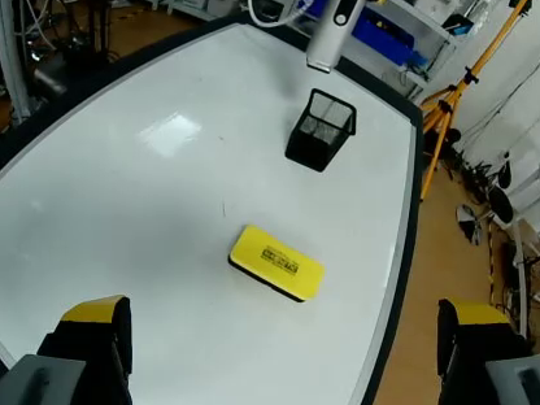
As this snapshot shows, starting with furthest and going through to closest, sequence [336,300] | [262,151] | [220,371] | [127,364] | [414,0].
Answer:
[414,0] → [262,151] → [336,300] → [220,371] → [127,364]

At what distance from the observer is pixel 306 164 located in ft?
1.426

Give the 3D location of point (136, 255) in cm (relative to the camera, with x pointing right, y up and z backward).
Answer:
(-15.5, -6.3, -28.8)

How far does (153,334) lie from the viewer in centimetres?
25.0

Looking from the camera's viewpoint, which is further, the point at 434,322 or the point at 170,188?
the point at 434,322

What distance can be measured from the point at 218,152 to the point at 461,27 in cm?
183.6

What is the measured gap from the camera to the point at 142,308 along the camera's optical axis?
0.260m

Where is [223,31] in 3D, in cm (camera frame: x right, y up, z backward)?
(-12.7, 44.2, -60.8)

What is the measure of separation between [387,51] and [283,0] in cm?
86.5

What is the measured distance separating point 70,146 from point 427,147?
2135 millimetres

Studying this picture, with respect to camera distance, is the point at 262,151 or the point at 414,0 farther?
the point at 414,0

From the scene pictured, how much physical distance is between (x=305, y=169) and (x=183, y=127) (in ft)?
0.678

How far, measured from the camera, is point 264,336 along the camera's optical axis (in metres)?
0.285

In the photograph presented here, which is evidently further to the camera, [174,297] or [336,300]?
[336,300]

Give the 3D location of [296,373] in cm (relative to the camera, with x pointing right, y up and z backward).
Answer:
(2.8, -19.8, -27.1)

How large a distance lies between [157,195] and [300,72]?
1.514ft

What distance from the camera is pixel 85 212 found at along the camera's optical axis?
0.947ft

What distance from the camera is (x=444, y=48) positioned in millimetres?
1577

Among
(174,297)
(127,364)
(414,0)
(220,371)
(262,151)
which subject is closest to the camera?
(127,364)

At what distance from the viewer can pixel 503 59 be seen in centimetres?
140.4

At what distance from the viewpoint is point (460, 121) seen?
6.577 feet

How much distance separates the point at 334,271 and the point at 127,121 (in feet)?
1.254

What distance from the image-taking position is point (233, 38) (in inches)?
23.68
